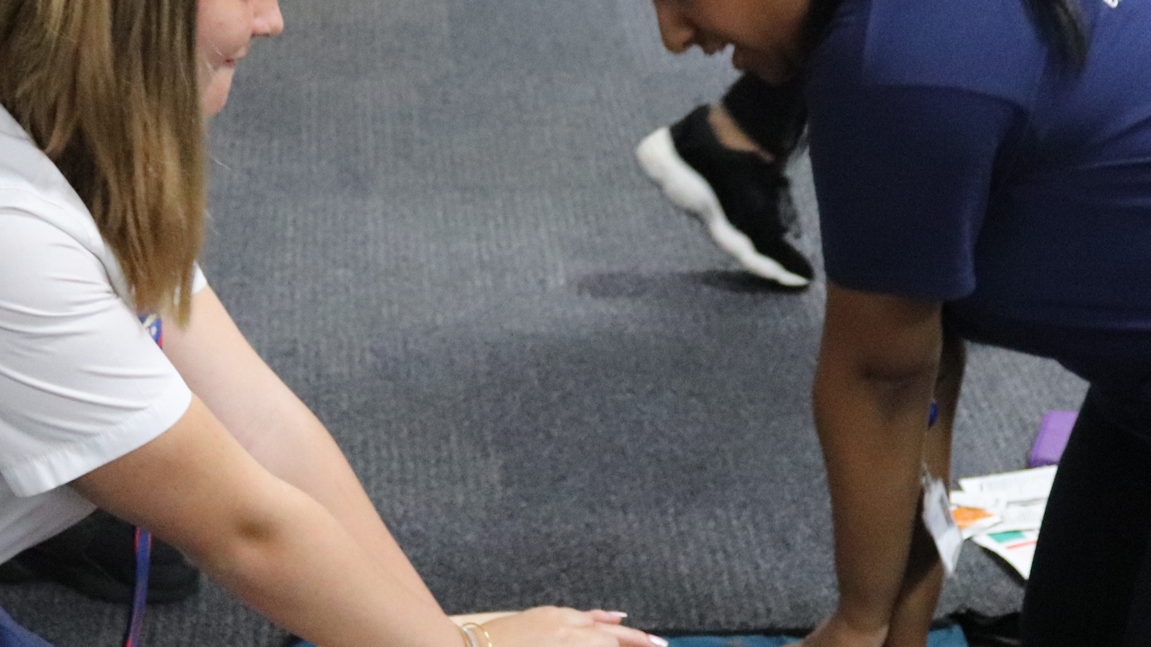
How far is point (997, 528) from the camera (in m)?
2.289
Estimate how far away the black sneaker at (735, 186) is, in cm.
281.4
